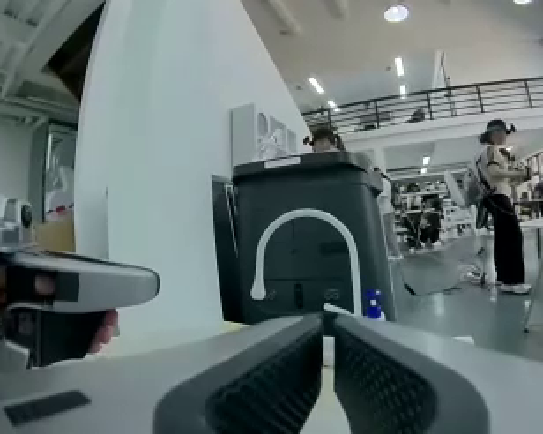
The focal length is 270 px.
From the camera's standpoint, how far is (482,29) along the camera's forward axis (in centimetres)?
355.8

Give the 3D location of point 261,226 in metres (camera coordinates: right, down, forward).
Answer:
(-0.036, 0.035, 0.969)

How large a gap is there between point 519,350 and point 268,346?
163.2 cm

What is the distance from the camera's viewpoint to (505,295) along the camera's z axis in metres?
1.58

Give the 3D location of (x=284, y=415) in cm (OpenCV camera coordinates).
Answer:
(0.2, 6.8, 8.1)

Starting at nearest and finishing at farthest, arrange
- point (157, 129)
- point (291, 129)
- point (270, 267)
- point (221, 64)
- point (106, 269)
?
point (106, 269) → point (157, 129) → point (270, 267) → point (221, 64) → point (291, 129)

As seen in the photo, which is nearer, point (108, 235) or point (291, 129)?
point (108, 235)

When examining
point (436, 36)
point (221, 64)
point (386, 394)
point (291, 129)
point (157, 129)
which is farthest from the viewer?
point (436, 36)

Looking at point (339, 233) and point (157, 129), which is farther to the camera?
point (339, 233)

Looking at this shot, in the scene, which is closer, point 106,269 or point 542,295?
point 106,269

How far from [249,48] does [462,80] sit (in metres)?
4.52

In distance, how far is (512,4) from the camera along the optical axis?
9.384 ft

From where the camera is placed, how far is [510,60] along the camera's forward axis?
349.4cm

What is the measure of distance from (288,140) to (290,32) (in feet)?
13.83

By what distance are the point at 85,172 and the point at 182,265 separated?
1.05m

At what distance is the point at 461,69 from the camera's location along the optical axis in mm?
4118

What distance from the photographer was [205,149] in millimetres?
850

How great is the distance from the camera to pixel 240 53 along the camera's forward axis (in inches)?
102.92

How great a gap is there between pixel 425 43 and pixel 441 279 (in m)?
4.99

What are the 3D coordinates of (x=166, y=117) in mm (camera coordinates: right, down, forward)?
(-302, -270, 717)

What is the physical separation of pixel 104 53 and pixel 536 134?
6.86 m

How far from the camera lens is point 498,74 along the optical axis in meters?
3.70

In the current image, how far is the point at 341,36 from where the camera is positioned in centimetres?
499.8
